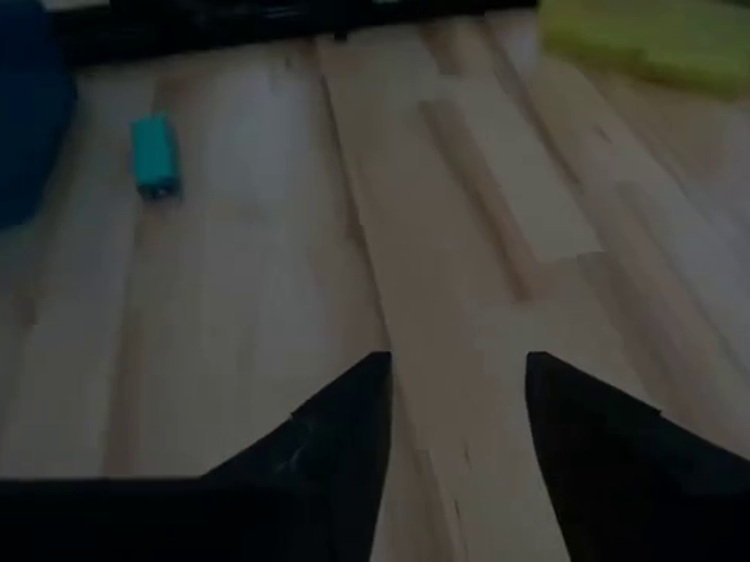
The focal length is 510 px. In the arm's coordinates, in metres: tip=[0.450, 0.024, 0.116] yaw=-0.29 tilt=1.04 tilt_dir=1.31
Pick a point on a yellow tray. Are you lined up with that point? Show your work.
Yellow tray: pixel (696, 44)
Going straight down, the gripper lands at: (457, 521)
Offset right in the picture ≈ 0.196 m
Offset up in the picture ≈ 0.323 m
Picture right, in the arm's axes = (cos(yaw), sin(yaw)) = (cos(-0.29), sin(-0.29)) = (0.958, -0.286)
Picture up, in the arm's axes = (-sin(yaw), cos(yaw)) = (0.286, 0.958)
Move = offset right × picture right + offset up × picture up = 0.196 × (0.958, -0.286) + 0.323 × (0.286, 0.958) = (0.280, 0.253) m
Goal = tip + move = (0.450, 0.024) + (0.280, 0.253) = (0.730, 0.277) m
Distance to move = √(0.280² + 0.253²) = 0.377 m
Lined up (within 0.02 m)? 0.377 ≥ 0.02, so no
